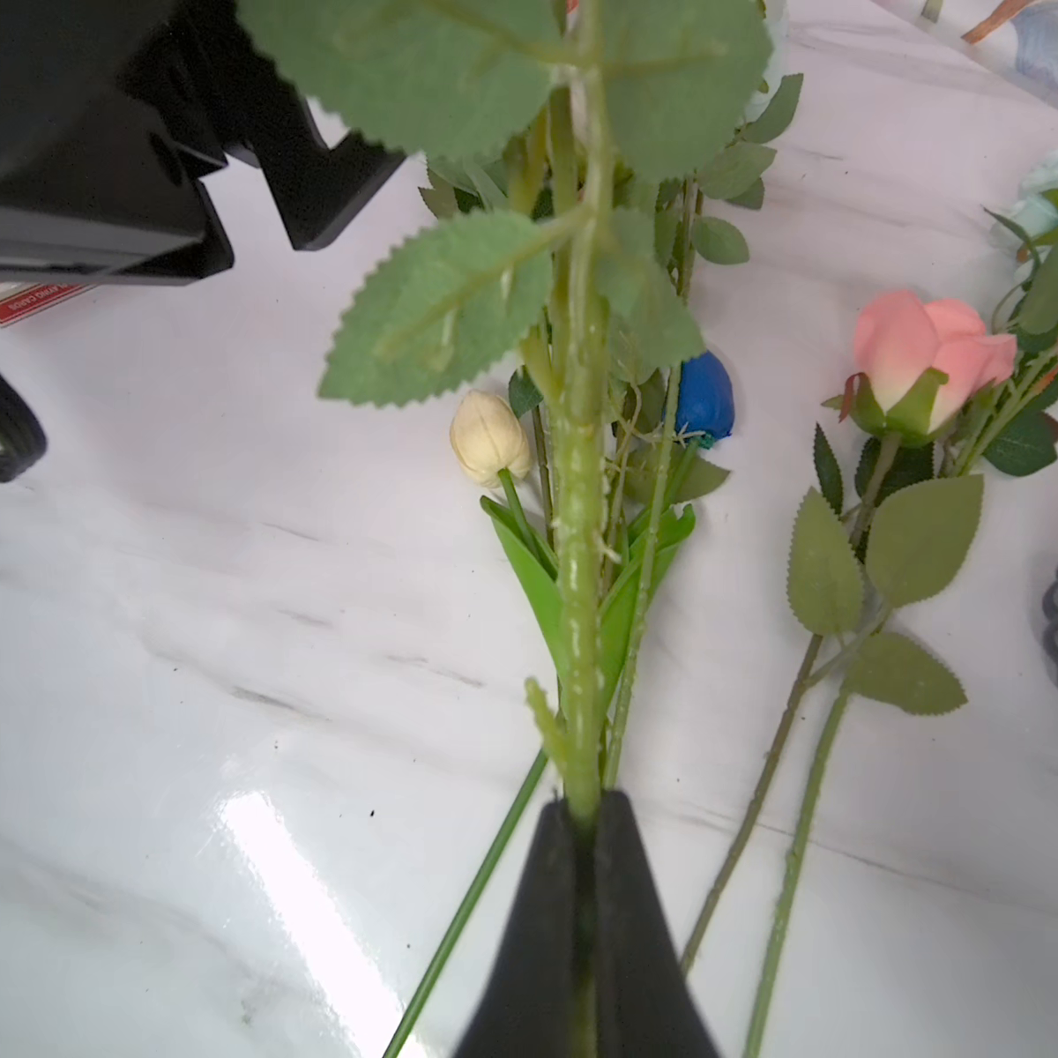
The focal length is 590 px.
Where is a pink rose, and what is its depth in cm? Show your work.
Position in the image: (913, 336)
Endpoints: (889, 294), (967, 400)
Size in pixels = √((967 − 889)² + (400 − 294)²) = 132 px
Actual size ≈ 5.3 cm
Distance = focal length × actual size ÷ size in pixels = 590 × 5.3 ÷ 132 = 23.7 cm
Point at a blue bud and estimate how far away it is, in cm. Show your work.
Position in the image: (708, 391)
Endpoints: (703, 443), (711, 354)
Size in pixels = √((711 − 703)² + (443 − 354)²) = 89 px
Actual size ≈ 3.9 cm
Distance = focal length × actual size ÷ size in pixels = 590 × 3.9 ÷ 89 = 25.9 cm
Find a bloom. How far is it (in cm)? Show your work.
Position in the image: (490, 446)
Endpoints: (454, 452), (519, 423)
Size in pixels = √((519 − 454)² + (452 − 423)²) = 71 px
Actual size ≈ 3.2 cm
Distance = focal length × actual size ÷ size in pixels = 590 × 3.2 ÷ 71 = 26.6 cm
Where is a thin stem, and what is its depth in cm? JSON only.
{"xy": [449, 938], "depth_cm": 22.8}
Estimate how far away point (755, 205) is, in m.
0.34
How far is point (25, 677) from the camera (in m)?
0.27
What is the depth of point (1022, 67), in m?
0.39
